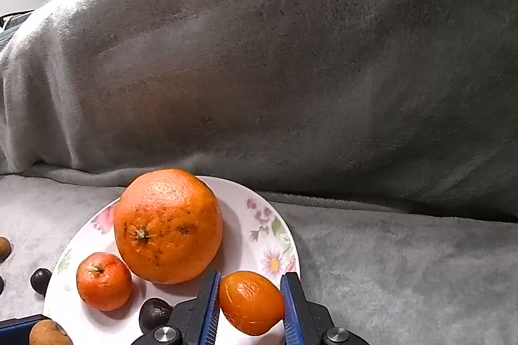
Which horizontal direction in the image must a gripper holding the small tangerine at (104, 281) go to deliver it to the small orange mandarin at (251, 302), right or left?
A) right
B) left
A
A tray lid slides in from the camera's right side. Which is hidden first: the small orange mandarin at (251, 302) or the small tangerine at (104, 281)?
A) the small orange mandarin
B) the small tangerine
A
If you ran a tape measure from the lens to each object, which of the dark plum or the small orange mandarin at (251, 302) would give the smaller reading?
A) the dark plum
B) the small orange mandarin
B
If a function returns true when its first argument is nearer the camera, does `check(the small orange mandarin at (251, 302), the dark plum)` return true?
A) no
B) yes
B
